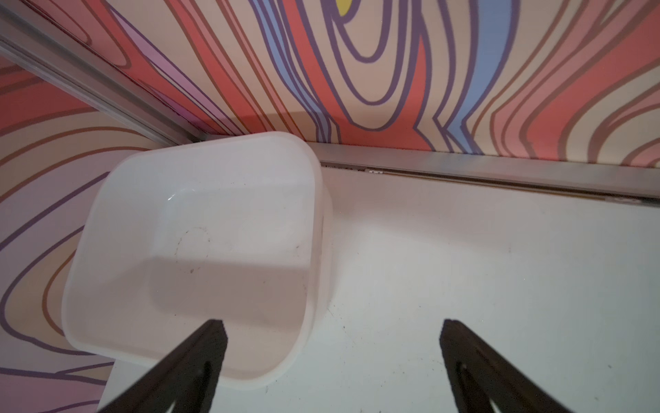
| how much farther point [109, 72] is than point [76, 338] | 44 mm |
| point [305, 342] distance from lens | 135 mm |
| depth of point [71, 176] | 240 mm |
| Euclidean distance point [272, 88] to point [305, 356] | 218 mm |
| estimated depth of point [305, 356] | 193 mm |
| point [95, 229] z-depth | 227 mm |
